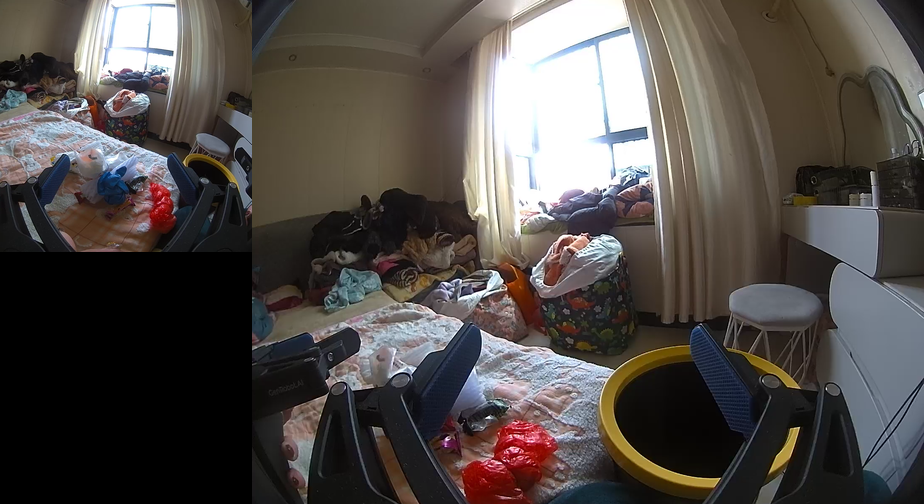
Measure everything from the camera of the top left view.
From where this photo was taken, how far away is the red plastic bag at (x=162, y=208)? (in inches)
about 7.7 in

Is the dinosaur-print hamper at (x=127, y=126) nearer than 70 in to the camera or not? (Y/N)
Y

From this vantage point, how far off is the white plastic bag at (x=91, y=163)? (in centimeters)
about 20.2 cm

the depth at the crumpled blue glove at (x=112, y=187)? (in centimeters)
about 20.0 cm

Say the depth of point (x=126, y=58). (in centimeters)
about 219.7 cm

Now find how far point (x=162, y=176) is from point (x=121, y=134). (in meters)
about 0.996 m

